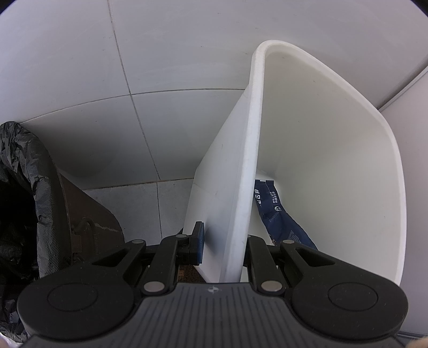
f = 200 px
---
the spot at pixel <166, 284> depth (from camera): 6 cm
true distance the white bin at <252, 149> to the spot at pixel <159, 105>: 14 cm
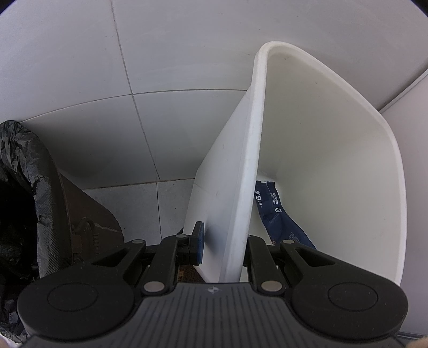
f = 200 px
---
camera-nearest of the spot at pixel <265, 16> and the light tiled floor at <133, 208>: the spot at pixel <265, 16>
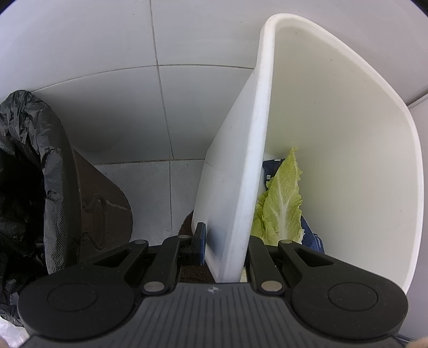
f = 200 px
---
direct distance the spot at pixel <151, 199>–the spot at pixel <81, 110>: 24 cm
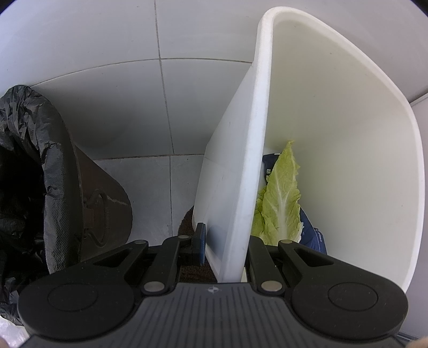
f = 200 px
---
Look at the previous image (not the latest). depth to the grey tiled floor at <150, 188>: 40 cm
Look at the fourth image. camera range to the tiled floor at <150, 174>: 39 cm
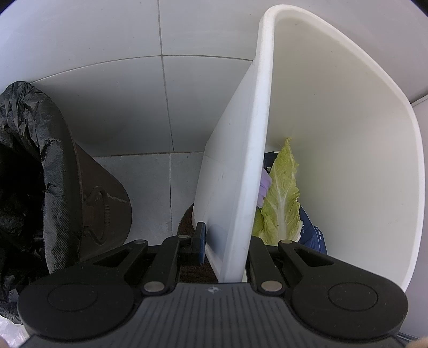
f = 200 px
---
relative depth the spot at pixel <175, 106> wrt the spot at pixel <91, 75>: 8 cm
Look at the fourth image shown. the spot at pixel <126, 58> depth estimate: 14 cm
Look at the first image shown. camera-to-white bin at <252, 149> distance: 9 cm
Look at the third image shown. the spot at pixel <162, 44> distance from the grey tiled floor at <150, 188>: 31 cm
